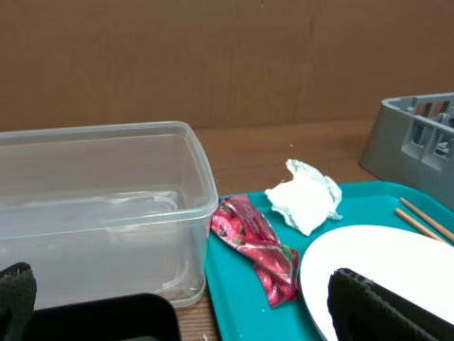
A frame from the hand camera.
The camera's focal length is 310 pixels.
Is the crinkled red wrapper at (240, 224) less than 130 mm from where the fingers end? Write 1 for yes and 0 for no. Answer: 0
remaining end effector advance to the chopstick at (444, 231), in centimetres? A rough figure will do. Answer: 21 cm forward.
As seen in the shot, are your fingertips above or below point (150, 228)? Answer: The fingertips appear below point (150, 228) in the shot.
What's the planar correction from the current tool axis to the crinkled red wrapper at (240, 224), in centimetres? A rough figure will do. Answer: Shift 6 cm right and 13 cm down.
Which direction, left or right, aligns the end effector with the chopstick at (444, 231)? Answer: From what I can see, right.
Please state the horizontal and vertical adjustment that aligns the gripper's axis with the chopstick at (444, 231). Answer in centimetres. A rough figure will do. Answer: Go 29 cm right and 14 cm down.
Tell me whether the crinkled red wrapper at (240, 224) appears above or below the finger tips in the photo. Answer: The crinkled red wrapper at (240, 224) appears above the finger tips in the photo.
